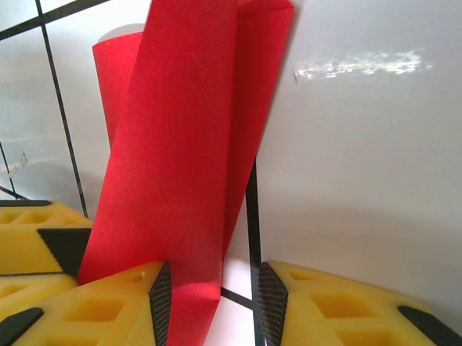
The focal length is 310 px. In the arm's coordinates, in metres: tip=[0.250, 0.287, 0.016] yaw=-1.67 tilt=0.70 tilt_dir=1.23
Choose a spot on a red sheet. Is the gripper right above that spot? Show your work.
Red sheet: pixel (188, 85)
Spot straight below the gripper: (218, 275)
Offset right in the image ~ 0.001 m
Offset up in the image ~ 0.056 m
Image right, in the arm's axes = (cos(yaw), sin(yaw)) = (cos(-1.67), sin(-1.67)) = (-0.099, -0.995)
Image up, in the arm's axes = (-sin(yaw), cos(yaw)) = (0.995, -0.099)
Move = offset right * image right + offset up * image up = 0.001 * (-0.099, -0.995) + 0.056 * (0.995, -0.099) = (0.056, -0.007) m
New position = tip + move = (0.250, 0.287) + (0.056, -0.007) = (0.306, 0.280) m
Distance to move = sqrt(0.056**2 + (-0.007)**2) = 0.056 m
Lined up (within 0.02 m)? 0.056 >= 0.02, so no
